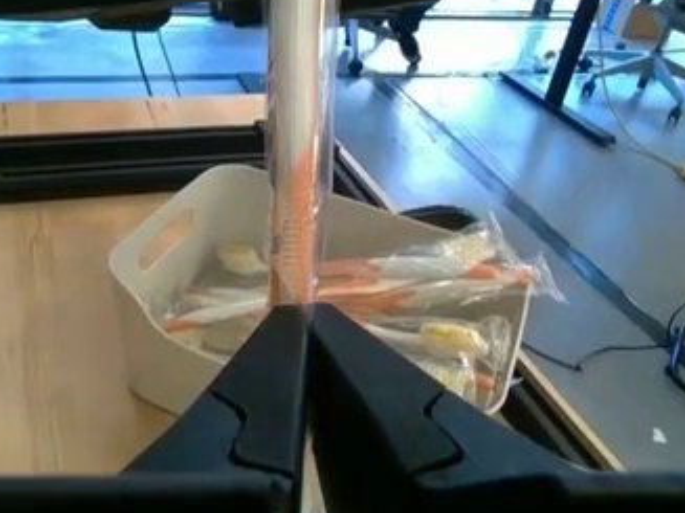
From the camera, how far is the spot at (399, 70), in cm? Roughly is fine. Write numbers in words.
Three hundred forty-two centimetres
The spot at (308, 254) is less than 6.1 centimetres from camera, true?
No
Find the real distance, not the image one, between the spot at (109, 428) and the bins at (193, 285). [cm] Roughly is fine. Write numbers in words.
Ten centimetres
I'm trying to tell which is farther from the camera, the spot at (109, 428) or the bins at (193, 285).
The bins at (193, 285)
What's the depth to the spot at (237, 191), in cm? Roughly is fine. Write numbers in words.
Forty-two centimetres
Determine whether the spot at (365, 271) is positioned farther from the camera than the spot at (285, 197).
Yes
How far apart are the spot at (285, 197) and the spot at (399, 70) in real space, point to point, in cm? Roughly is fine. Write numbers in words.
Three hundred forty-five centimetres
